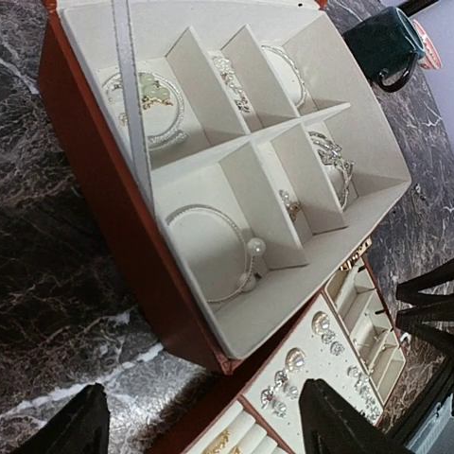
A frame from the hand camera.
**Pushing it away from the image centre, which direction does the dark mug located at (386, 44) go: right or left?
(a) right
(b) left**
a

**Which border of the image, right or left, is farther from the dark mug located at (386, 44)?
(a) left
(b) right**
a

